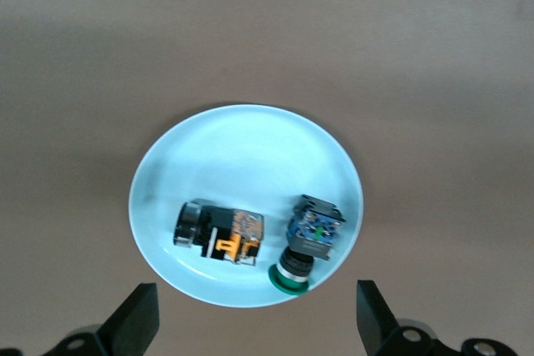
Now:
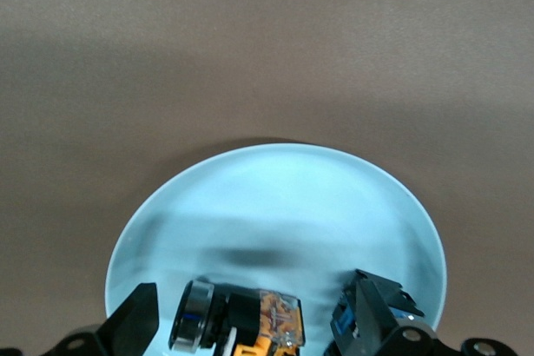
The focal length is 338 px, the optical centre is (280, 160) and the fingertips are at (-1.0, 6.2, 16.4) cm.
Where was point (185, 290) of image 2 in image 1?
[181, 208]
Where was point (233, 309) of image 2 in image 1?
[214, 218]
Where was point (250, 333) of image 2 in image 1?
[226, 231]
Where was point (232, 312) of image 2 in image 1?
[213, 219]
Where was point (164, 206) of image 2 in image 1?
[164, 151]
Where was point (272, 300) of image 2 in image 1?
[243, 215]
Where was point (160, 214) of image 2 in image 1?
[162, 157]
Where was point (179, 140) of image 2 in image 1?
[172, 104]
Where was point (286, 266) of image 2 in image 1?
[252, 192]
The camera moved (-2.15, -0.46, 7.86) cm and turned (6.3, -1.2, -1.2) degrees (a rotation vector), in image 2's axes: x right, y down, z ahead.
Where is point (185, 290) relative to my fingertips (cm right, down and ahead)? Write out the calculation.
Same point in image 1: (181, 208)
Lens distortion: small
Corrected for the turn = (181, 208) rotated by (-6.3, 1.2, 1.2) degrees = (185, 244)
Shift in y = 244 - 290 = -46 px
Pixels from centre = 244 - 160 = 84 px
Depth = (focal length × move down - pixels from centre × move ahead) / shift = (338 × (-0.46) - 84 × 7.86) / (-46) = (-155.48 - 660.24) / (-46) = -815.72 / (-46) = 17.7 cm
Right of the camera = (x - centre x) × depth / focal length = (185 - 280) × 17.7 / 338 = -5.0 cm
Down from the camera = (y - centre y) × depth / focal length = (290 - 160) × 17.7 / 338 = 6.8 cm
From the fingertips = (right, down, depth) - fingertips = (-5.0, 6.8, 17.7) - (-1.0, 6.2, 16.4) = (-4.0, 0.6, 1.3) cm
Between the fingers? maybe
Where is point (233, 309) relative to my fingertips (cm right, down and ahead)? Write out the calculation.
Same point in image 1: (214, 218)
Lens distortion: small
Corrected for the turn = (214, 218) rotated by (-6.3, 1.2, 1.2) degrees = (218, 255)
Shift in y = 255 - 309 = -54 px
Pixels from centre = 255 - 160 = 95 px
Depth = (focal length × move down - pixels from centre × move ahead) / shift = (338 × (-0.46) - 95 × 7.86) / (-54) = (-155.48 - 746.7) / (-54) = -902.18 / (-54) = 16.7 cm
Right of the camera = (x - centre x) × depth / focal length = (233 - 280) × 16.7 / 338 = -2.3 cm
Down from the camera = (y - centre y) × depth / focal length = (309 - 160) × 16.7 / 338 = 7.4 cm
From the fingertips = (right, down, depth) - fingertips = (-2.3, 7.4, 16.7) - (-1.0, 6.2, 16.4) = (-1.3, 1.2, 0.3) cm
Between the fingers? maybe
